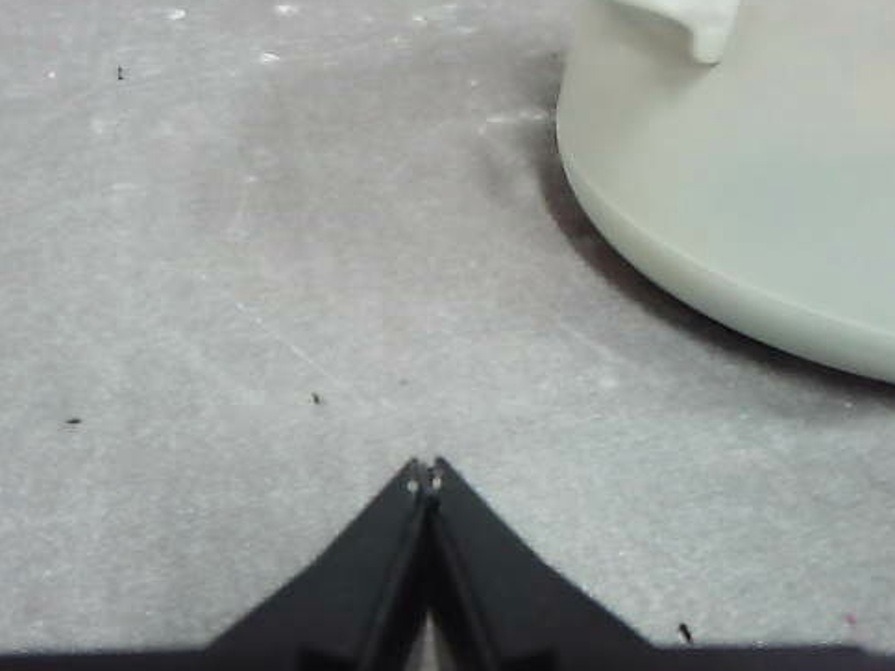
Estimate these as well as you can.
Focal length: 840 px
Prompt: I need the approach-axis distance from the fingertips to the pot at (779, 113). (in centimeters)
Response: About 11.0 centimeters, forward only.

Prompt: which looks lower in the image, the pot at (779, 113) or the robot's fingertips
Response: In the image, the robot's fingertips appear lower than the pot at (779, 113).

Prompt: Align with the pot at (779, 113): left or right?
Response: Right, that's it.

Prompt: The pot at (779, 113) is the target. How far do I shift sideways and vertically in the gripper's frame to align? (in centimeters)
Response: It's 9.2 centimeters right and 4.4 centimeters up in the gripper's frame.

